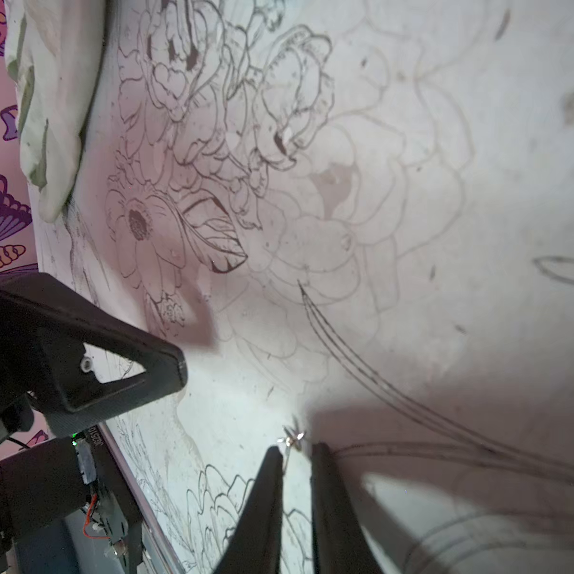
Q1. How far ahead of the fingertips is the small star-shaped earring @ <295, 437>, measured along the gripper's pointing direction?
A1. Approximately 1.0 centimeters.

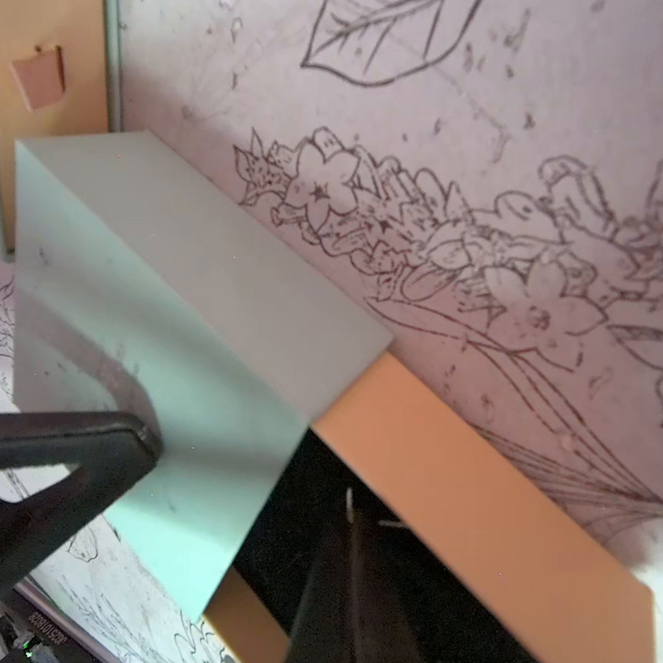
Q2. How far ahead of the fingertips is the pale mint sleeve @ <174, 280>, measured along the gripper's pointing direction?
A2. Approximately 1.7 centimeters.

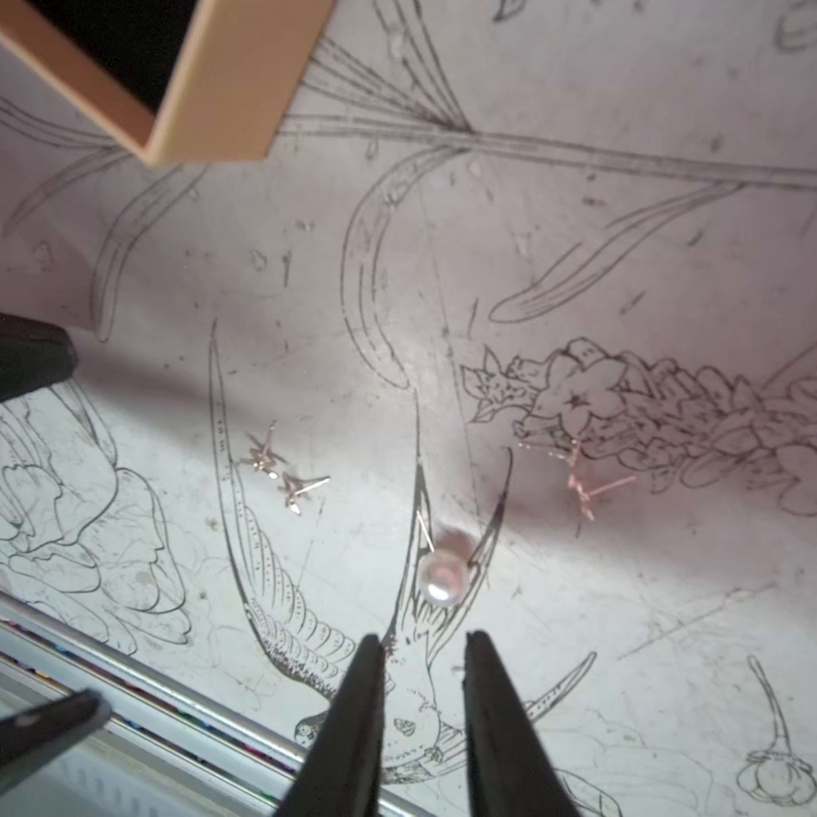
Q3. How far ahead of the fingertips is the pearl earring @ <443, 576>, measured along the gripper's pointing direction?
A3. Approximately 3.1 centimeters.

